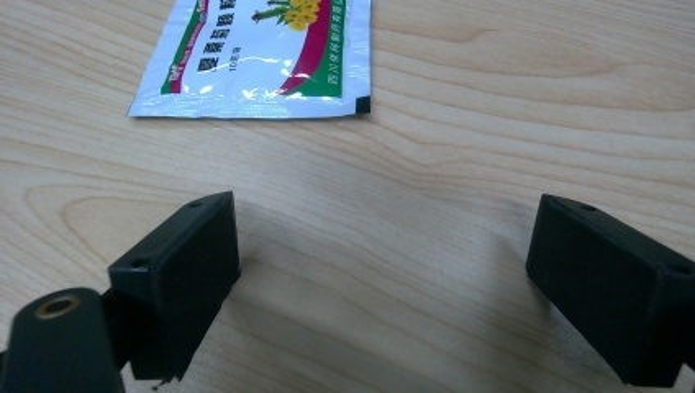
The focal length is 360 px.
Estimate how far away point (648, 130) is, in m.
0.13
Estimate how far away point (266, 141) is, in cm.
12.3
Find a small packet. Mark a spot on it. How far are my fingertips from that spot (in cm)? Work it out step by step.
Where the fingertips would meet: at (375, 216), depth ≈ 11.2 cm
Small packet: at (256, 58), depth ≈ 13.1 cm
Forward = object depth - fingertip depth = 13.1 - 11.2 = 1.9 cm
Right of the fingertips ≈ -4.2 cm
Down from the fingertips ≈ -5.7 cm
Distance = √(forward² + right² + down²) = √(1.9² + (-4.2)² + (-5.7)²) = 7.3 cm
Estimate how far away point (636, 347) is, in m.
0.06
